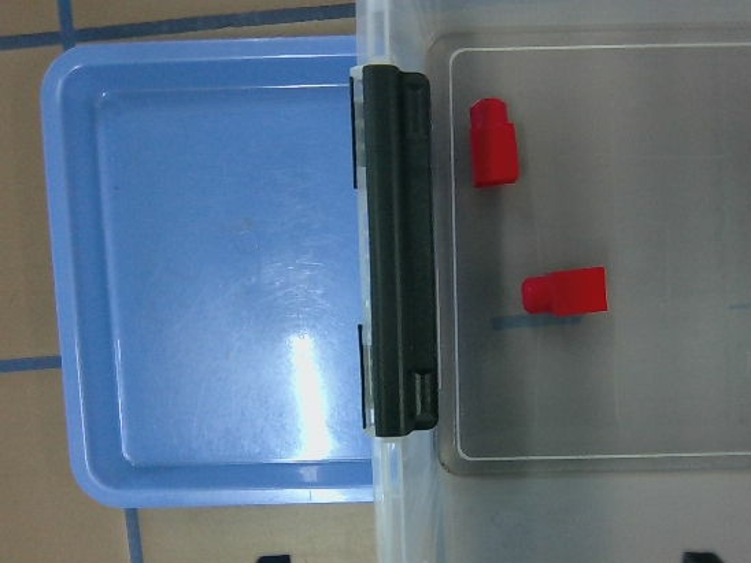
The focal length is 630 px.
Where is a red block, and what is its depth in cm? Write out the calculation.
Pixel: (565, 293)
Opposite edges: (522, 298), (605, 288)
Apparent span = sqrt((605 - 522)**2 + (298 - 288)**2) = 84 px
True span ~ 5.8 cm
Depth = focal length * true span / apparent span = 630 * 5.8 / 84 = 43.5 cm
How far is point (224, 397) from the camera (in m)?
0.490
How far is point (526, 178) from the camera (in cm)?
47.5
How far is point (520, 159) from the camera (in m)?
0.473
